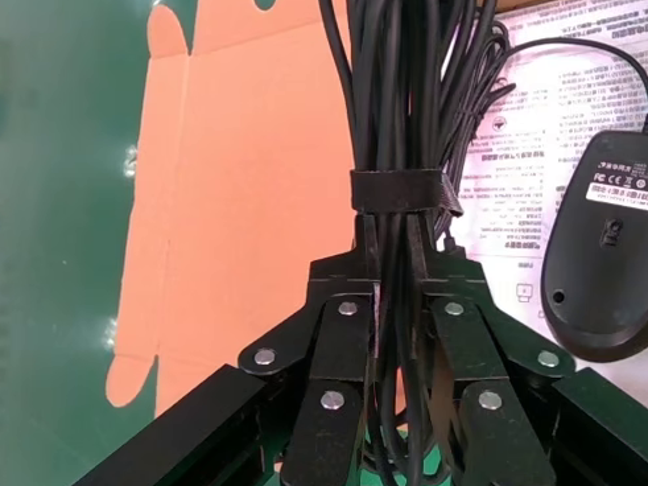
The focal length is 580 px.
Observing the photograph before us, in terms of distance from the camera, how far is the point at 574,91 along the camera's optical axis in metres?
0.275

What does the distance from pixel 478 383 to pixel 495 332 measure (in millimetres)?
21

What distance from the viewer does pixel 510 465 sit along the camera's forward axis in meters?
0.081

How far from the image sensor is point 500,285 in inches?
11.68

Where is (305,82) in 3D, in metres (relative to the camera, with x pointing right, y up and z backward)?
(-0.013, 0.114, -0.407)

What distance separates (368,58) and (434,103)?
0.78 inches

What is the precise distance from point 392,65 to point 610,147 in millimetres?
153

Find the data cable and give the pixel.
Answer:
(404, 101)

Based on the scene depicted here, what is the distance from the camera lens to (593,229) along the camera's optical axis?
243 mm

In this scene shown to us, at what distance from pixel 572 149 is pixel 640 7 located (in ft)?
0.236

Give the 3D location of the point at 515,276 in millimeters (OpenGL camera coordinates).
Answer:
(99, -17, -292)

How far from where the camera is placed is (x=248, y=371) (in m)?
0.107

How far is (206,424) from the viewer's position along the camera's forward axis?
0.308 feet

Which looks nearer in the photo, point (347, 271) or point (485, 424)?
point (485, 424)

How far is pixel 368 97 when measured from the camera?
0.142m

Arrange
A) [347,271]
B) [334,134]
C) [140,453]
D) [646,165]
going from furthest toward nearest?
[334,134], [646,165], [347,271], [140,453]

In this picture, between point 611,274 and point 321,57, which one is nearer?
point 611,274

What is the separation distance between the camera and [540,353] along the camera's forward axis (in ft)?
0.365
